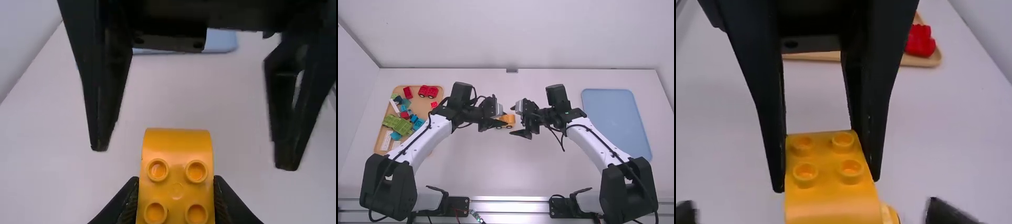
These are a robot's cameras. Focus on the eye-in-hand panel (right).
Sideways adjustment for the block near (834, 223), in cm?
0.7 cm to the right
If I'm looking through this camera, how far away is the block near (834, 223)?
A. 4.7 cm
B. 8.3 cm
C. 14.7 cm
B
